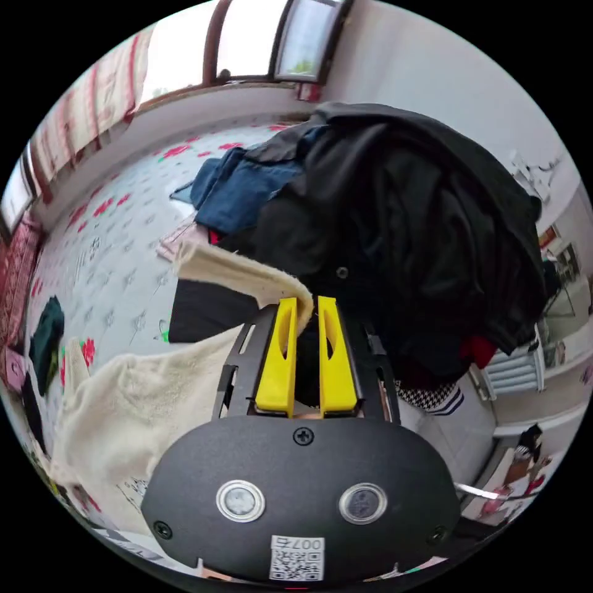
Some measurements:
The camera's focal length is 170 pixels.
Query: The spot at pixel x=313, y=384 is how far from the camera?
Result: 0.260 metres
Query: Range to the spot at pixel x=188, y=321?
Result: 0.287 metres
Query: depth from camera for the spot at pixel x=202, y=432
Result: 0.043 metres
Query: What's the distance between the spot at pixel x=374, y=439 and the spot at pixel x=313, y=384?
Result: 0.235 metres
